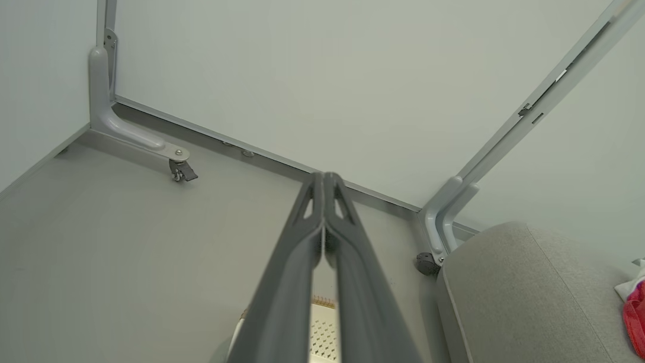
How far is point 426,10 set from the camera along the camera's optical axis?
0.587 metres

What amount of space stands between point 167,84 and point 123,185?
0.842 feet

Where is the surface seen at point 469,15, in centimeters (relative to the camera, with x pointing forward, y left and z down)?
(59.4, -31.0, -34.9)

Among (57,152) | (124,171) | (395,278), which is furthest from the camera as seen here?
(395,278)

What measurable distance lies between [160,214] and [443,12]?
738mm

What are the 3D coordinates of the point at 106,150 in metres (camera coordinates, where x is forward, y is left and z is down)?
(0.665, 0.514, -0.074)

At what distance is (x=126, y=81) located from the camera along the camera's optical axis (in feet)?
2.181

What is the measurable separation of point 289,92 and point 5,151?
52.3 centimetres

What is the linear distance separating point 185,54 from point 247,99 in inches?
6.59

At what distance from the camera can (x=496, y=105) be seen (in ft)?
2.383

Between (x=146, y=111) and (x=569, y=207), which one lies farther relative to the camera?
(x=569, y=207)

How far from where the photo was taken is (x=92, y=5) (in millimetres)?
445

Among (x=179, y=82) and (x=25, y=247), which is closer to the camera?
(x=25, y=247)

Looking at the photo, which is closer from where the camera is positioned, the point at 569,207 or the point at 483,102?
the point at 483,102

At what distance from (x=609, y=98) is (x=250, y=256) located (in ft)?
3.169

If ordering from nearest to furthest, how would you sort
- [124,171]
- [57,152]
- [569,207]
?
1. [57,152]
2. [124,171]
3. [569,207]

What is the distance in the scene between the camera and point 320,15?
1.924 ft

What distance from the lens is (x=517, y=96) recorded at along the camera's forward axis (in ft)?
2.332

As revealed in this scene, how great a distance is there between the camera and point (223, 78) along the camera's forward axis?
0.668m

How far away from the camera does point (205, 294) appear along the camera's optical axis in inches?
21.57

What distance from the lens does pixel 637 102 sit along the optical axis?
2.354 ft

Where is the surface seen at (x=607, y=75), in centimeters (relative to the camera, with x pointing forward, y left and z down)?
(67.6, -69.0, -25.6)

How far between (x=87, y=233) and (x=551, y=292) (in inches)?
32.70
